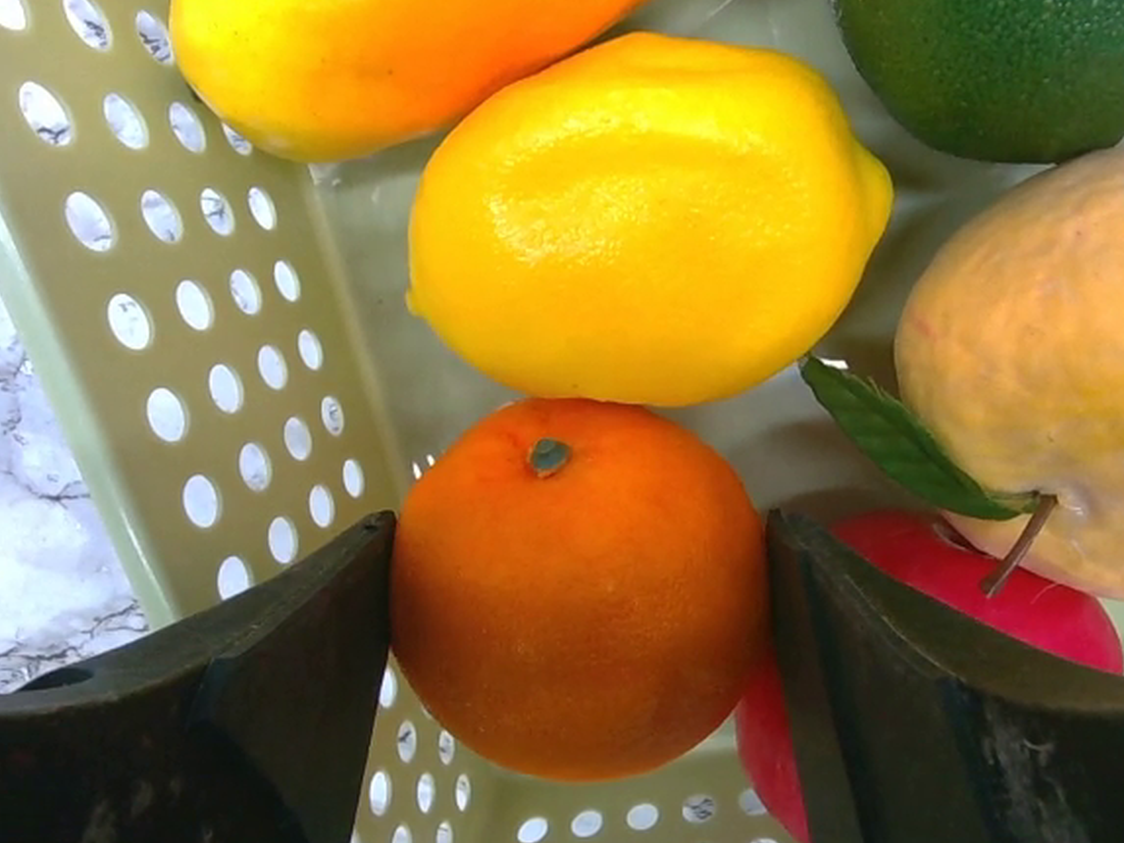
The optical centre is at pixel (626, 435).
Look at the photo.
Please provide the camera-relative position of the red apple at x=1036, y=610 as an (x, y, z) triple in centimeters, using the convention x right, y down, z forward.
(7.1, 3.1, 13.3)
